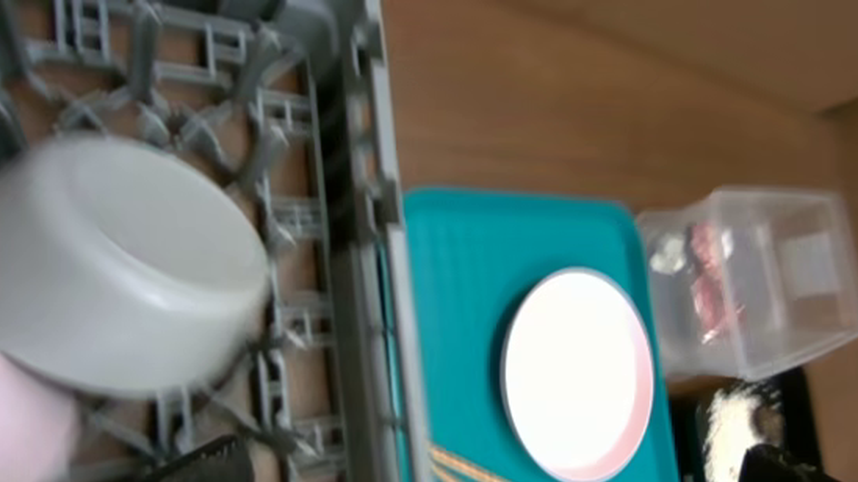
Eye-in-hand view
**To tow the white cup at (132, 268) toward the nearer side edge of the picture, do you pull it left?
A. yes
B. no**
A. yes

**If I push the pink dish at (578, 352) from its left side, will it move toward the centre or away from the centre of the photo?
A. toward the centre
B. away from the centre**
B. away from the centre

